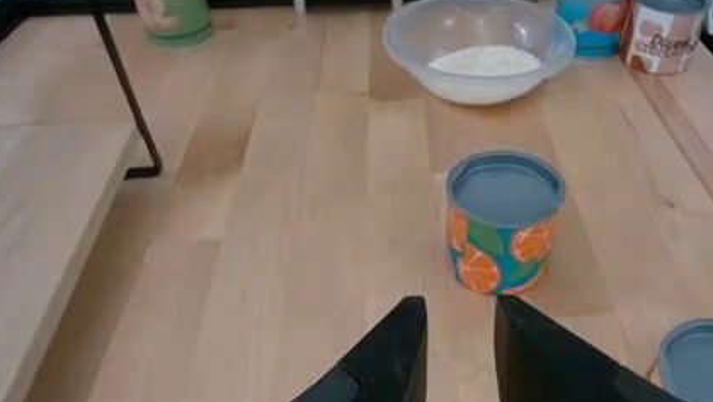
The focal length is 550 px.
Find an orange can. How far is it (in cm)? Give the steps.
Position in the image: (504, 222)
Edge pixels: (446, 222), (553, 222)
Apparent size = 553 - 446 = 107 px
True size ≈ 5.7 cm
Distance from the camera = focal length × true size / apparent size = 550 × 5.7 / 107 = 29.3 cm
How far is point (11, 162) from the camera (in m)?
0.34
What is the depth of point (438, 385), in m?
0.28
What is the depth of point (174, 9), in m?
0.53
